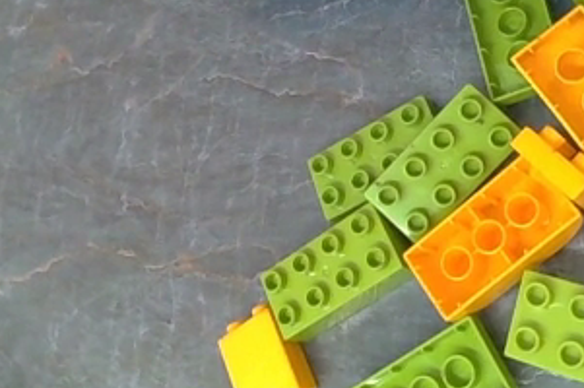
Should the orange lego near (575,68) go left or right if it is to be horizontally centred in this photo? left
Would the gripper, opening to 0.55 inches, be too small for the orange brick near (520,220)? yes
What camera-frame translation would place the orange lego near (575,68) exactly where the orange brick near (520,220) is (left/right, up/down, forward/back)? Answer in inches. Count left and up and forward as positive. [0.7, -2.2, 0.2]
